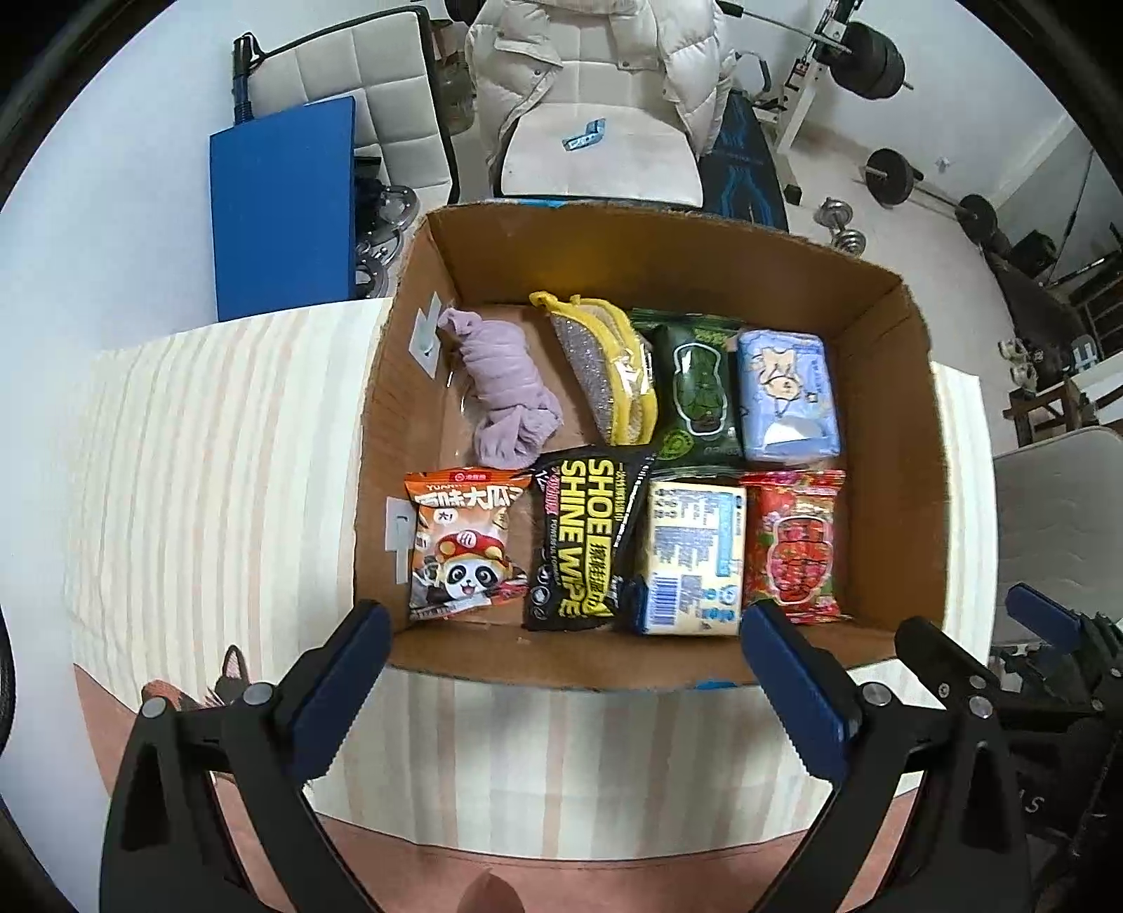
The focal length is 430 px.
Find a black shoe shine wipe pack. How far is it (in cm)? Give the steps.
Position in the image: (585, 541)
Edges: (582, 629), (592, 446)
Span in pixels = √((592 - 582)² + (629 - 446)²) = 183 px
Real span ≈ 11.0 cm
Distance = focal length × real span / span in pixels = 430 × 11.0 / 183 = 25.8 cm
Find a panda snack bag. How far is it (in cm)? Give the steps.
Position in the image: (466, 544)
Edges: (466, 468), (472, 610)
Span in pixels = √((472 - 466)² + (610 - 468)²) = 142 px
Real span ≈ 8.5 cm
Distance = focal length × real span / span in pixels = 430 × 8.5 / 142 = 25.7 cm
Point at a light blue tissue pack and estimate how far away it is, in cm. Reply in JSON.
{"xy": [787, 386], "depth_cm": 26.5}
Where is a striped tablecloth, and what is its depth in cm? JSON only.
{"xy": [211, 456], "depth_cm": 29.5}
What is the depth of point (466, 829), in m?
0.245
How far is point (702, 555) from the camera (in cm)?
23.9
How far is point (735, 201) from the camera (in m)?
1.012
